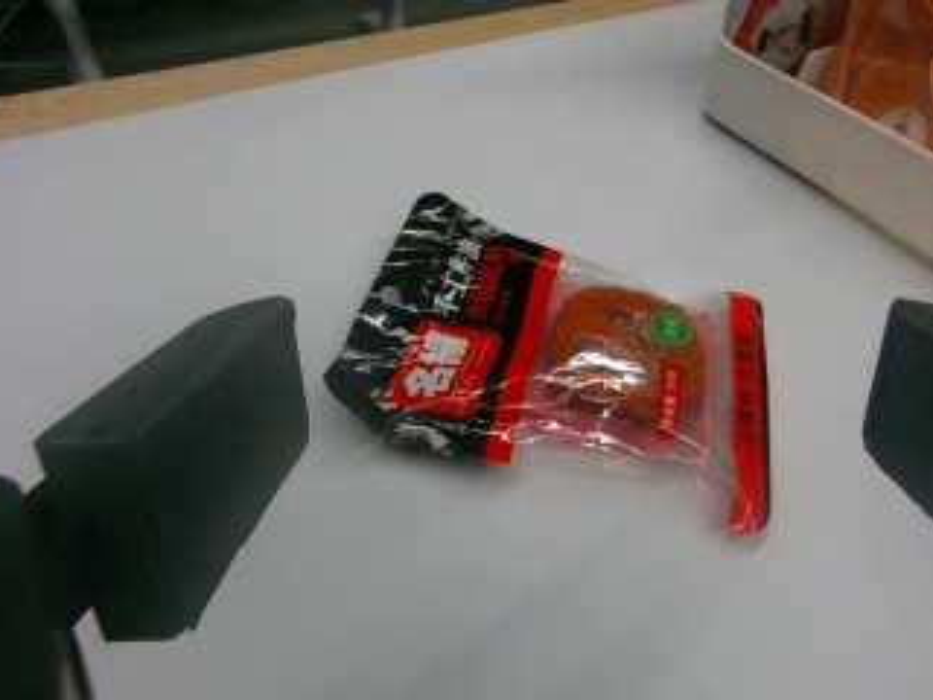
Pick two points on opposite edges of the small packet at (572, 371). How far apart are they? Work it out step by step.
Actual span ~ 15.4 cm
Endpoints: (366, 303), (767, 435)
Span in the image = sqrt((767 - 366)**2 + (435 - 303)**2) = 422 px
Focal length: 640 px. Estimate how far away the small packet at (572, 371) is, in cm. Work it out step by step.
Distance = focal length * actual span / span in the image = 640 * 15.4 / 422 = 23.4 cm
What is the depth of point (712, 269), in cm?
30.4
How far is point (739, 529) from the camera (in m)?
0.206
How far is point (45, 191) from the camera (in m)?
0.269
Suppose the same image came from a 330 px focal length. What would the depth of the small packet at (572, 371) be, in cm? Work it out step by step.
Distance = focal length * actual span / span in the image = 330 * 15.4 / 422 = 12.0 cm
